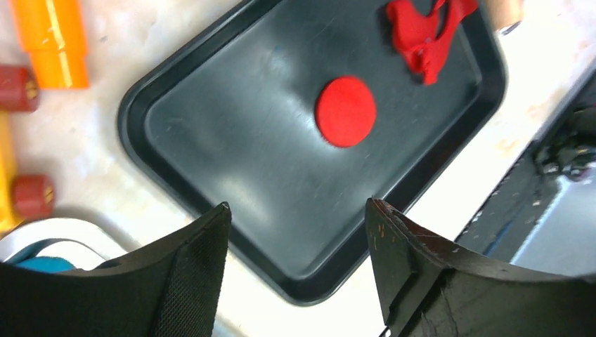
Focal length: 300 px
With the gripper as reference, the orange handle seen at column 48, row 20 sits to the left.
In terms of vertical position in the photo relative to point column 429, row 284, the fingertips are further up.
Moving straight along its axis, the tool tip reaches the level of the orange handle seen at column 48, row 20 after 8.5 cm.
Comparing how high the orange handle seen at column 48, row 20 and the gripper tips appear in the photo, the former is higher.
